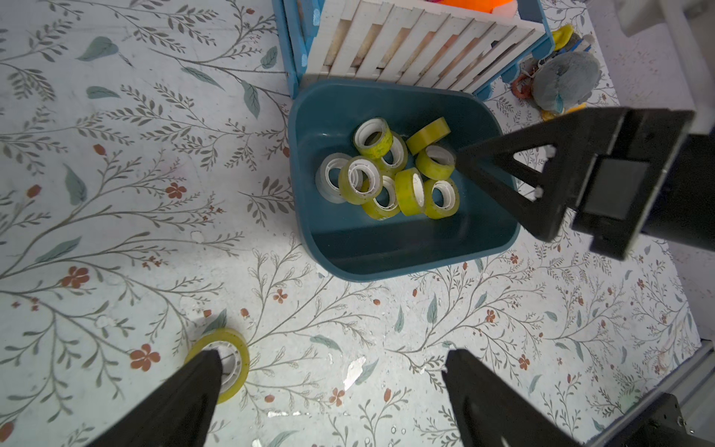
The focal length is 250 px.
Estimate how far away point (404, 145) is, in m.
0.297
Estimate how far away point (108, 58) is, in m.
0.217
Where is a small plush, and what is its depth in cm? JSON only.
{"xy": [567, 78], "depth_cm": 36.6}
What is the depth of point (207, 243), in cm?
22.2
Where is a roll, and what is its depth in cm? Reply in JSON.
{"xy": [408, 180], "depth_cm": 26.4}
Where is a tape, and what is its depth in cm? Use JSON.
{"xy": [435, 131], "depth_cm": 28.2}
